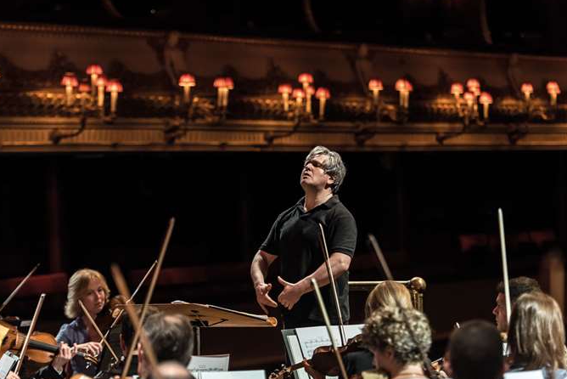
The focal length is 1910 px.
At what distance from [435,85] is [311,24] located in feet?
7.01

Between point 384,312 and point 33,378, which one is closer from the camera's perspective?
point 384,312

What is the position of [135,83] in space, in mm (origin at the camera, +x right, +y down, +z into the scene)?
(-1302, -929, 16798)

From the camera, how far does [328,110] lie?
61.9 ft

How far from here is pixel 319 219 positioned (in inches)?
325

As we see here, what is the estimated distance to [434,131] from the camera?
2048 cm

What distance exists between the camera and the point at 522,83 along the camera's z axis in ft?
70.4

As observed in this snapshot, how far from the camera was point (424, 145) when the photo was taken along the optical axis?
20.5 m

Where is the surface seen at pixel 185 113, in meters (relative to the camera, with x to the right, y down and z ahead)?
(-0.88, -0.68, 17.11)

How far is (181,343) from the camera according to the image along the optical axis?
15.4 ft

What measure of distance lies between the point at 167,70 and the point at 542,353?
11.6 metres

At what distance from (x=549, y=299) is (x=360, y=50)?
1342 centimetres

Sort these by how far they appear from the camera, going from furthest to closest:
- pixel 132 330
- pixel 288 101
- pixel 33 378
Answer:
1. pixel 288 101
2. pixel 33 378
3. pixel 132 330

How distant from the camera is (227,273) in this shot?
17527 millimetres

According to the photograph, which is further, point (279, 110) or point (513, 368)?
point (279, 110)

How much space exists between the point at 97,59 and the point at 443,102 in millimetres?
5223

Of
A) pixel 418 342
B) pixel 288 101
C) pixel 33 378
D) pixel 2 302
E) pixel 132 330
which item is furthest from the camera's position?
pixel 288 101

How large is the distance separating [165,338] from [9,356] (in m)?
2.70

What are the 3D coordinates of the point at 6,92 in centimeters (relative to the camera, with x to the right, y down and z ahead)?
(-225, -79, 1551)

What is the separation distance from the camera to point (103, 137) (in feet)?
54.3

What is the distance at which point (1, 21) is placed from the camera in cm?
1545

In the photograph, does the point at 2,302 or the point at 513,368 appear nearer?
the point at 513,368

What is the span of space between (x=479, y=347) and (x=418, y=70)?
15994mm
